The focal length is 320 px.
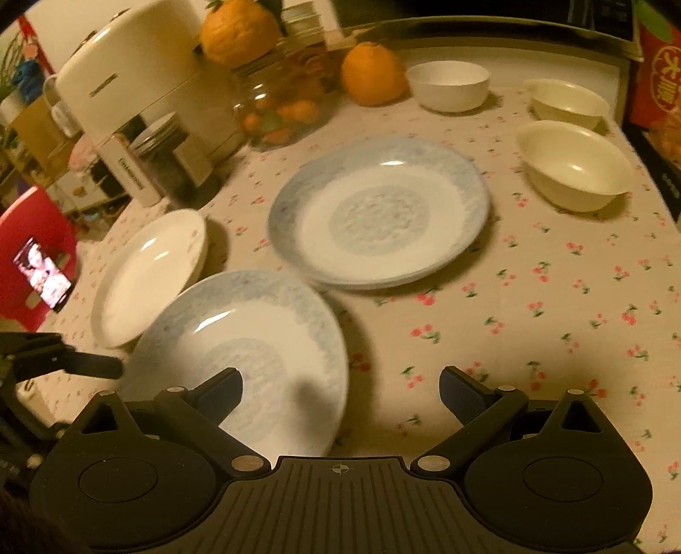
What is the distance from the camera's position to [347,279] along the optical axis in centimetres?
22.3

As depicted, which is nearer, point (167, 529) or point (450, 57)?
point (167, 529)

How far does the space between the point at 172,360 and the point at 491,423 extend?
0.763 ft

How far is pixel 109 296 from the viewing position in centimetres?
30.1

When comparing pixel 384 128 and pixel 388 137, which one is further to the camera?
pixel 384 128

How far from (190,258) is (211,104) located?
0.775 feet

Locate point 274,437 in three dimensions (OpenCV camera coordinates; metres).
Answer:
(-0.040, 0.084, 0.172)

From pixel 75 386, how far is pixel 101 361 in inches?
5.70

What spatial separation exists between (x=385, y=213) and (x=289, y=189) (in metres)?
0.091

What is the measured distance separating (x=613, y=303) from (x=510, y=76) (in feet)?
1.314

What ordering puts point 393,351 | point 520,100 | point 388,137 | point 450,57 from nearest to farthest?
1. point 393,351
2. point 388,137
3. point 520,100
4. point 450,57

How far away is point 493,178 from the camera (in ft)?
0.835

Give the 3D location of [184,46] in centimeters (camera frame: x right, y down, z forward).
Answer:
(-21.1, -33.1, 28.8)

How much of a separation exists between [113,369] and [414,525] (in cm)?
25.7

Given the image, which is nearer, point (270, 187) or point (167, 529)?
point (167, 529)

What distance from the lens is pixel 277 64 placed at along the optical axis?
0.319m

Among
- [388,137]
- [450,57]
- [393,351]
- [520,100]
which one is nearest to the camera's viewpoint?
[393,351]

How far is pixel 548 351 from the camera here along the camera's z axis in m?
0.162

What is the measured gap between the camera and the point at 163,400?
0.257 feet

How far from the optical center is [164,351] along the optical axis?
0.224 meters

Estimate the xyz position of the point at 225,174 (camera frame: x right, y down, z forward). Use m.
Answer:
(-0.160, -0.166, 0.394)

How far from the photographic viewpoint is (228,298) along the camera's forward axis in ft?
0.769

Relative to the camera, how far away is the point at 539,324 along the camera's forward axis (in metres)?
0.173
